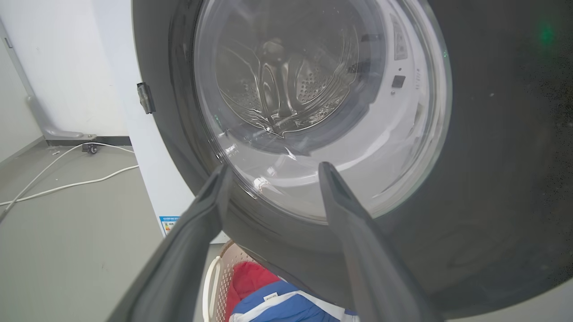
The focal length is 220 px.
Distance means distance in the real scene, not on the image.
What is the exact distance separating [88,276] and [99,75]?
0.753m

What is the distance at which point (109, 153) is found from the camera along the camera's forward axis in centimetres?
98.9

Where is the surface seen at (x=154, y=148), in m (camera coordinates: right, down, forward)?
(-0.251, -0.013, 0.420)

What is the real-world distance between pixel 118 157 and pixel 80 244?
469mm

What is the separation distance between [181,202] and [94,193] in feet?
1.728

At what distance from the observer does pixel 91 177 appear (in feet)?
2.767

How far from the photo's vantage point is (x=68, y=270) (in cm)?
53.6

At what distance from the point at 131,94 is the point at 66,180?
2.542 feet

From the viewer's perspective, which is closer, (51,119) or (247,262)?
(247,262)

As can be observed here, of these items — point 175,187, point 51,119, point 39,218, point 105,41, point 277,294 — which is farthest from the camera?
point 51,119

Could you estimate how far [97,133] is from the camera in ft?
3.256

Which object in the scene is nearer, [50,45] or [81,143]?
[50,45]

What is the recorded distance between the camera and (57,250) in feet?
1.906

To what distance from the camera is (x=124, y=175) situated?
0.863 metres

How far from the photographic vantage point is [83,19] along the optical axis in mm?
746

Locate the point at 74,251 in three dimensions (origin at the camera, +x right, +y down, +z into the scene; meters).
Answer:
(-0.587, 0.268, 0.584)

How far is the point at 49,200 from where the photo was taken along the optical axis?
731 millimetres

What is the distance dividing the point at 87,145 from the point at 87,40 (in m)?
0.452

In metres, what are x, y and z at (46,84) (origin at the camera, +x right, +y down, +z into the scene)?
(-0.973, -0.291, 0.844)

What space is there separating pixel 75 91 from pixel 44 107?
0.172m

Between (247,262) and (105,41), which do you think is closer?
(105,41)

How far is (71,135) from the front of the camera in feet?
3.120

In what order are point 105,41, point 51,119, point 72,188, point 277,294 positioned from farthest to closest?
1. point 51,119
2. point 72,188
3. point 277,294
4. point 105,41
